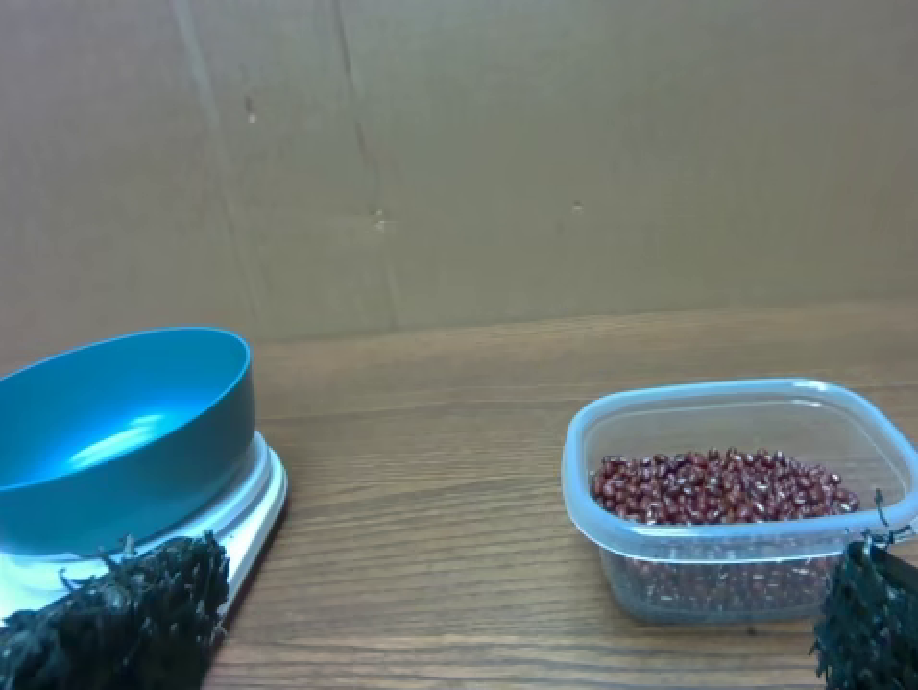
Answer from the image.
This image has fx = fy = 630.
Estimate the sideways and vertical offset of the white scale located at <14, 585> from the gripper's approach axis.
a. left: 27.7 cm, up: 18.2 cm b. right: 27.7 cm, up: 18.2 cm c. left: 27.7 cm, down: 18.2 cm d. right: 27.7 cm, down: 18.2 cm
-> c
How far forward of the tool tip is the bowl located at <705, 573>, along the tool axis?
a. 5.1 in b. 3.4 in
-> a
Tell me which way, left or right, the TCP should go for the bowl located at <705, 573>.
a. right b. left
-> a
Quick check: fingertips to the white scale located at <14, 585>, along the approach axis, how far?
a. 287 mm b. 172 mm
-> b
